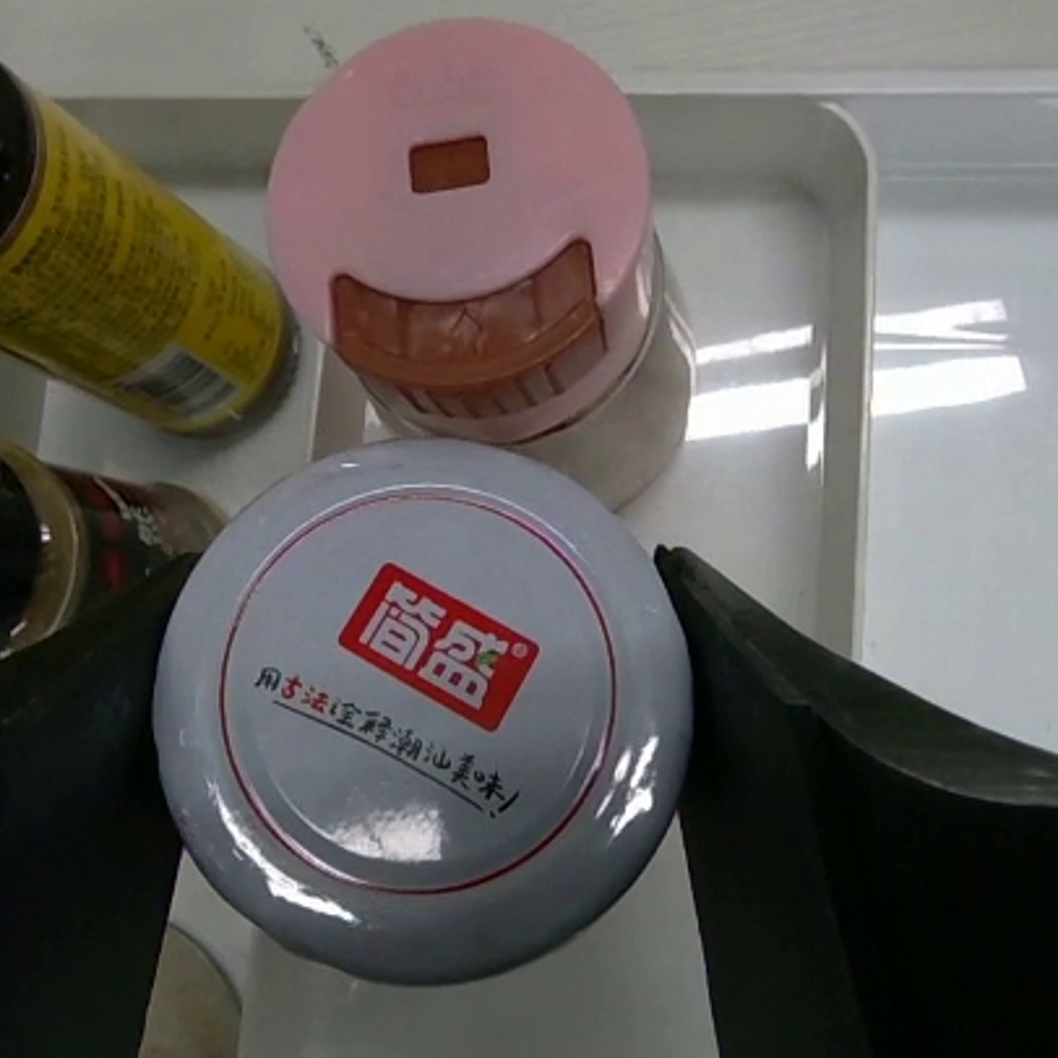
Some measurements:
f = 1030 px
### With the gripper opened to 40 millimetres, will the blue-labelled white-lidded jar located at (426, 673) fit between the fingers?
No.

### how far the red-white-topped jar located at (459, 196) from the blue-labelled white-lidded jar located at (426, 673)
It's about 54 millimetres.

